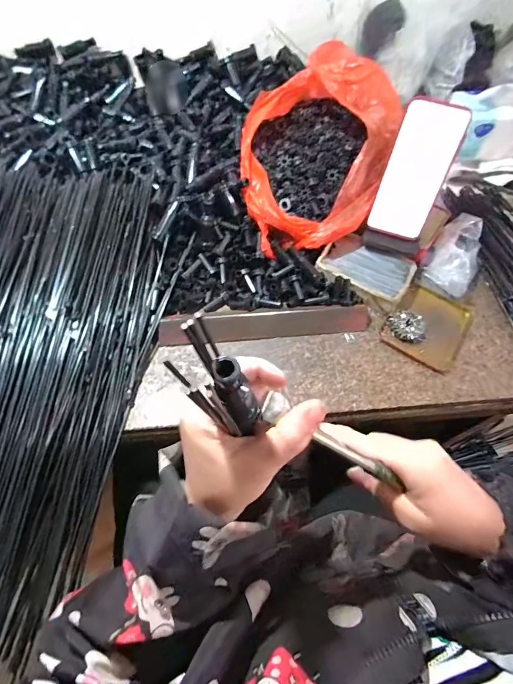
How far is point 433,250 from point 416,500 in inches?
17.18

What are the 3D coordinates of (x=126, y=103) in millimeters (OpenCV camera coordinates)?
(-223, -407, 639)

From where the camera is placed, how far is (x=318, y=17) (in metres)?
0.666

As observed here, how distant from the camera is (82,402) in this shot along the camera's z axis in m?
0.436

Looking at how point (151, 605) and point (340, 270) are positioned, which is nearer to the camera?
point (151, 605)

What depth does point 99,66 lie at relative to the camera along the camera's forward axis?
65.6cm

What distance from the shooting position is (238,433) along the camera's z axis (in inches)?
8.71

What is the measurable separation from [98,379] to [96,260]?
6.31 inches

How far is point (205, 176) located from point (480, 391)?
0.495 meters

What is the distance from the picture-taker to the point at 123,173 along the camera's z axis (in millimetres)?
565

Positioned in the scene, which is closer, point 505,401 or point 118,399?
point 118,399

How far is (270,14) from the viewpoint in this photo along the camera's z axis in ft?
2.158

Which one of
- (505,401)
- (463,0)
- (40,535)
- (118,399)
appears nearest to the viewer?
(40,535)

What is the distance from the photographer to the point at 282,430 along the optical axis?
8.37 inches

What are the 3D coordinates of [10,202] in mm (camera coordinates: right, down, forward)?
(-332, -189, 505)

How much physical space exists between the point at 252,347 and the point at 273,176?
10.09 inches

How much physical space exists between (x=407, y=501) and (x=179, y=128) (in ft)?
2.112

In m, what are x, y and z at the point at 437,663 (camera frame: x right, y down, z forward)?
(0.114, 0.202, 0.235)

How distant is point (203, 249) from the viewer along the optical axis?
549mm

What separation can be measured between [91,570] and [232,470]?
28.3cm

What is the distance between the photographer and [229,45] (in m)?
0.698

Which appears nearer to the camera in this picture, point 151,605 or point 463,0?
point 151,605

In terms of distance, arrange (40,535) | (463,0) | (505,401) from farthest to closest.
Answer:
(463,0), (505,401), (40,535)
